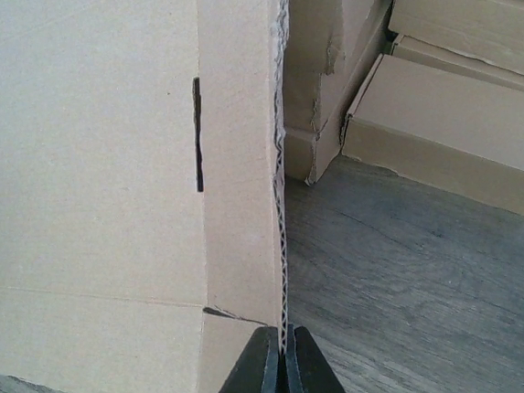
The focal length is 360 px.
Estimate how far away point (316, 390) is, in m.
0.062
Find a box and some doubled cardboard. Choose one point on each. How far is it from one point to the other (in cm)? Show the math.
Box: at (480, 141), depth ≈ 29.6 cm
Doubled cardboard: at (314, 143), depth ≈ 30.0 cm
Offset across the image ≈ 13.9 cm
Depth offset = 30.0 - 29.6 = 0.4 cm
Straight-line distance = √(offset across the image² + depth offset²) = √(13.9² + 0.4²) = 13.9 cm
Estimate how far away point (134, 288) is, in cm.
22.0
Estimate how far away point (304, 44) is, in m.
0.232
